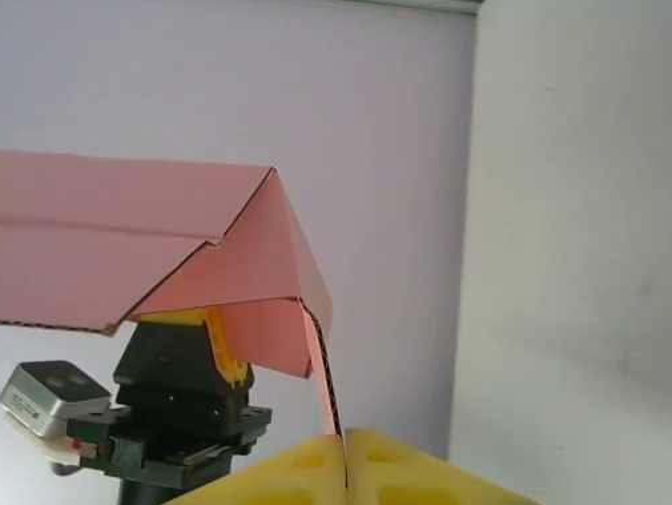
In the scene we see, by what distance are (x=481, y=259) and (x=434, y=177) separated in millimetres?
144

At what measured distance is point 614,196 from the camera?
351 millimetres

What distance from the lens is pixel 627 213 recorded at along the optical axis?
33.4 cm

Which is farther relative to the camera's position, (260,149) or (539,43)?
(260,149)

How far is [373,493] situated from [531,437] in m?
0.421

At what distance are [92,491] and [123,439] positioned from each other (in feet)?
1.739

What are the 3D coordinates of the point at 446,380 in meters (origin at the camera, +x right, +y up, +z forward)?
(0.145, -0.167, 0.680)

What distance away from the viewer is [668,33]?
0.311 meters

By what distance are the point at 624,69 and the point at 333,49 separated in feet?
1.362

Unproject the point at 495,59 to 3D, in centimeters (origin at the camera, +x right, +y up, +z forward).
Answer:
(18.8, 22.7, 60.9)

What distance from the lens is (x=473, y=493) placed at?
0.068m

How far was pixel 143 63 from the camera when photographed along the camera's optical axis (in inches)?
26.35

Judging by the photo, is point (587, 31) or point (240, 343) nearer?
point (240, 343)

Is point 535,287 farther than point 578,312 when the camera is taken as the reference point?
Yes

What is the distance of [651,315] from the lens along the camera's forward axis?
30.3 centimetres

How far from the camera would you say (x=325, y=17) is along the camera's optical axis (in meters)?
0.687

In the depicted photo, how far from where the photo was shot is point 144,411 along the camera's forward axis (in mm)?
253

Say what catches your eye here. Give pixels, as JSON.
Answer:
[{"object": "card", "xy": [80, 240]}]
